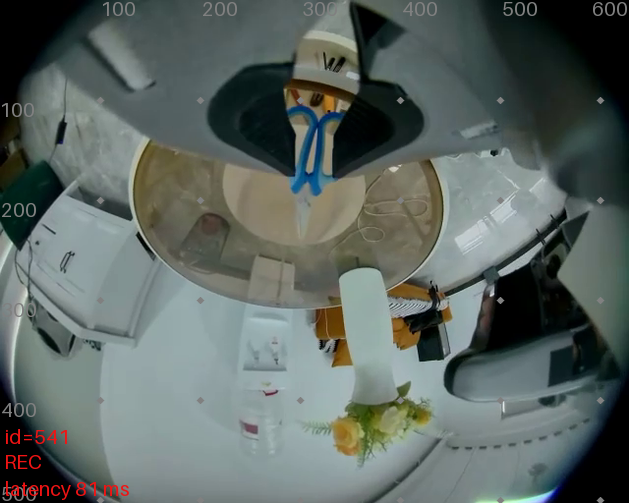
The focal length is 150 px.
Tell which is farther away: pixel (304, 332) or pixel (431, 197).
pixel (304, 332)
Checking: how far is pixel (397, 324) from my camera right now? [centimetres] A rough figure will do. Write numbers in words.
one hundred thirty-nine centimetres
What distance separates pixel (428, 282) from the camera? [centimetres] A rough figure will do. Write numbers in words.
one hundred sixty-seven centimetres
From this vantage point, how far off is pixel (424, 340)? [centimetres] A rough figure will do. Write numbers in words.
one hundred seventy-six centimetres
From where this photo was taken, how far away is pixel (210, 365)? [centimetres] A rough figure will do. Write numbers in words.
seventy-four centimetres
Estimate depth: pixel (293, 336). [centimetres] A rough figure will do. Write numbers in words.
one hundred sixteen centimetres
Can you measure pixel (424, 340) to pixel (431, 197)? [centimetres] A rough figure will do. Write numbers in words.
two hundred sixty-six centimetres
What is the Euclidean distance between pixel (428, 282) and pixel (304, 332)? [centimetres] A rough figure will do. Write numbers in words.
one hundred seventy-two centimetres
